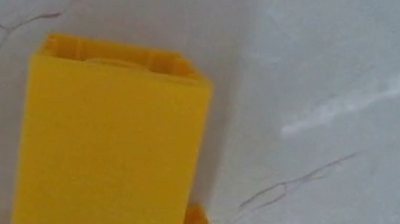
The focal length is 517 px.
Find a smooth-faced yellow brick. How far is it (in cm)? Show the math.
Position in the image: (110, 152)
Edge pixels: (20, 144), (195, 164)
Apparent span = sqrt((195 - 20)^2 + (164 - 144)^2) = 176 px
True span: about 3.1 cm
Distance = focal length * true span / apparent span = 517 * 3.1 / 176 = 9.1 cm
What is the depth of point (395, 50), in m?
0.12
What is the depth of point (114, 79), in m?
0.09
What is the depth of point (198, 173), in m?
0.13
